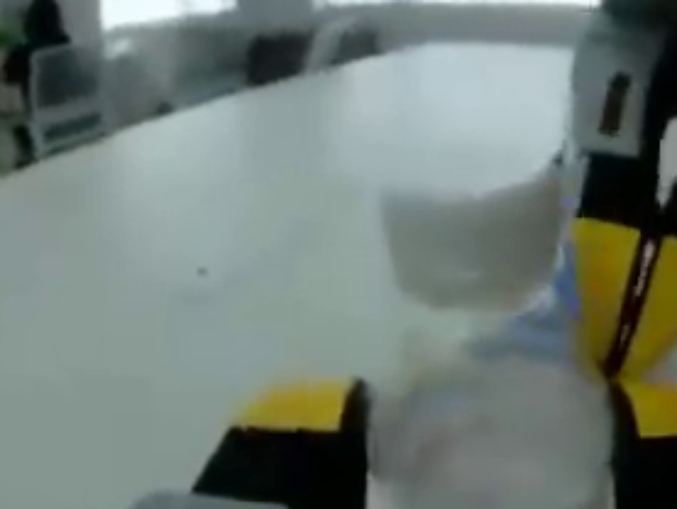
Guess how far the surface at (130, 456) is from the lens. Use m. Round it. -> 0.26 meters
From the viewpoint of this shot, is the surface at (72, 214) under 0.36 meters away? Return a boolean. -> False
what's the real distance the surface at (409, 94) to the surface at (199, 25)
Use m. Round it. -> 1.76 meters
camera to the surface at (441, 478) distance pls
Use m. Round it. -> 0.09 meters
